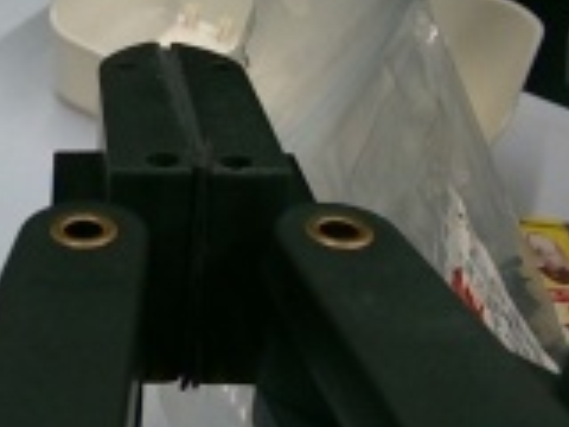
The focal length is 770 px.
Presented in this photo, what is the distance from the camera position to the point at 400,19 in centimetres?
16.9

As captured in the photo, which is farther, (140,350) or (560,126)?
(560,126)

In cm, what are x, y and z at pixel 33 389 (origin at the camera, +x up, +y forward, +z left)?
(-1.3, 5.6, 1.9)

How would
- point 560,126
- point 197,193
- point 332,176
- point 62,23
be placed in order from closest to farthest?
point 197,193 < point 332,176 < point 62,23 < point 560,126

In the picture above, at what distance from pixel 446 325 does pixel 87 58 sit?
1.135ft

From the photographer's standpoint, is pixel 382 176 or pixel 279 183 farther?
pixel 382 176

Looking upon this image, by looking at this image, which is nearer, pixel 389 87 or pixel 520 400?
pixel 520 400

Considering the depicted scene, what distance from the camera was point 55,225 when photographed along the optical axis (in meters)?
0.08

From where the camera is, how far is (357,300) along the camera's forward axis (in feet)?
0.23

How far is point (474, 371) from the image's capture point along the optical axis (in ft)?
0.21

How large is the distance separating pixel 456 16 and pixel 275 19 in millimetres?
313

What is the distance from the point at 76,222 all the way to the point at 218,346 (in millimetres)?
25

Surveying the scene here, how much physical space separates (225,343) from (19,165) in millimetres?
314

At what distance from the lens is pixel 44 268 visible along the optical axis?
69mm

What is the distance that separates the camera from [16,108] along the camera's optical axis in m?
0.41

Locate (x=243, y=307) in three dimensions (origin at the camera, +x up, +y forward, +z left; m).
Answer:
(-0.011, 0.091, 0.005)

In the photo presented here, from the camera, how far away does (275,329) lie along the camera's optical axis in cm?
8.7

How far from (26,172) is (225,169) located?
0.32m

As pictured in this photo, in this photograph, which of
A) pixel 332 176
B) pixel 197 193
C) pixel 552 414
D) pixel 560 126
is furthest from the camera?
pixel 560 126

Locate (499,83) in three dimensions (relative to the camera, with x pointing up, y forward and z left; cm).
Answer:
(6.8, 42.8, -10.8)

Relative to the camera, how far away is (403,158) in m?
0.16

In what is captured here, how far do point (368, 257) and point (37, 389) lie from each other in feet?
0.11

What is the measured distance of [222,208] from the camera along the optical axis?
8.6 cm
